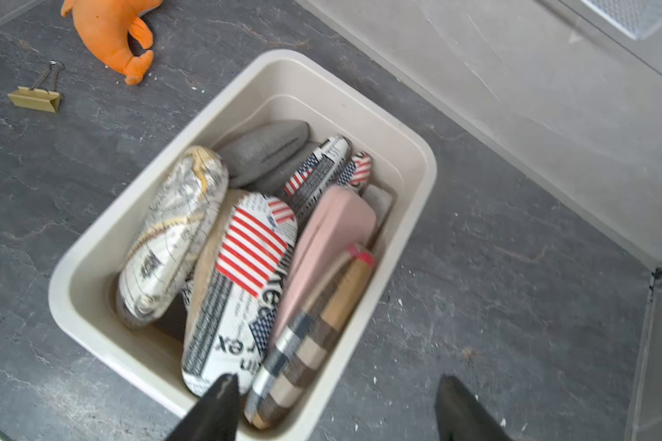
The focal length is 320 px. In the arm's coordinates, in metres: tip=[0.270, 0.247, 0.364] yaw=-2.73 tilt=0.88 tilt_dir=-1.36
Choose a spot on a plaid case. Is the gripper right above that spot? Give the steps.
Plaid case: pixel (309, 337)
Spot straight below the gripper: (293, 365)
Error right in the picture ≈ 0.011 m
Error up in the picture ≈ 0.019 m
Picture right, in the arm's axes = (cos(yaw), sin(yaw)) = (cos(-2.73), sin(-2.73)) = (-0.916, -0.400)
Picture up, in the arm's axes = (-sin(yaw), cos(yaw)) = (0.400, -0.916)
Move = error right × picture right + error up × picture up = 0.011 × (-0.916, -0.400) + 0.019 × (0.400, -0.916) = (-0.002, -0.022) m
Goal = tip + move = (0.270, 0.247) + (-0.002, -0.022) = (0.268, 0.225) m
Length of the move = √((-0.002)² + (-0.022)²) = 0.022 m
Lined up (within 0.02 m)? 0.022 ≥ 0.02, so no
